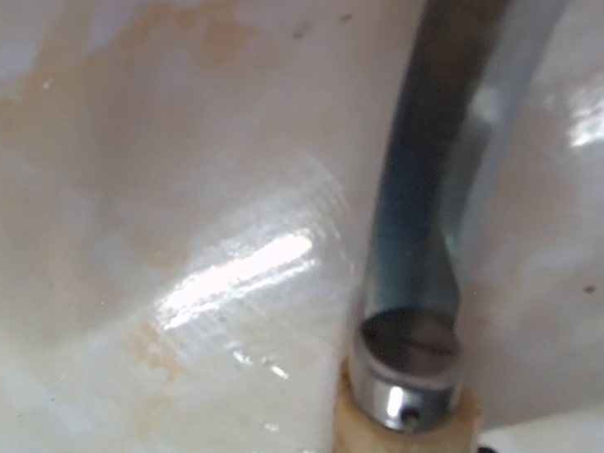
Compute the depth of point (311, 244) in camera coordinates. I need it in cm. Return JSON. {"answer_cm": 9.5}
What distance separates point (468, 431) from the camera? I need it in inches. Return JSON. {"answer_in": 3.7}
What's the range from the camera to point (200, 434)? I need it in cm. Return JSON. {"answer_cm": 12.2}
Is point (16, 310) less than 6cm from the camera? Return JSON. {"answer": false}
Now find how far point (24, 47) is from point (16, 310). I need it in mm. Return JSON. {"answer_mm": 53}
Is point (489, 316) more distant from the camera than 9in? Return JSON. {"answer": false}
